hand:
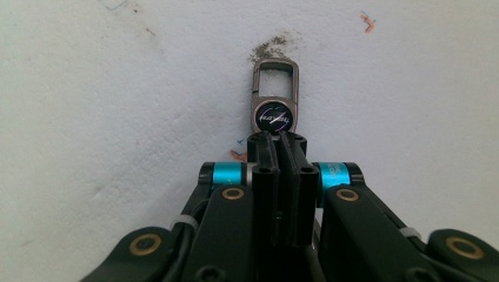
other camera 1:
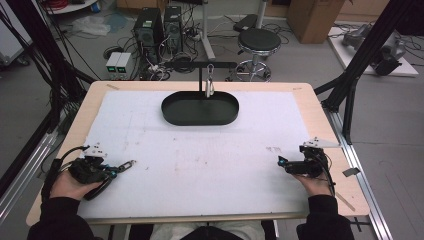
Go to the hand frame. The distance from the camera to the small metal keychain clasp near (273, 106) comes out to 0.11 metres.
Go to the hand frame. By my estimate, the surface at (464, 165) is 0.12 metres from the camera.
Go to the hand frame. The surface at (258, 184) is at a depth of 0.07 metres.
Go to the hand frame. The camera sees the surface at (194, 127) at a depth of 0.12 metres.
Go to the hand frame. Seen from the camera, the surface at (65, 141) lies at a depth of 0.12 metres.
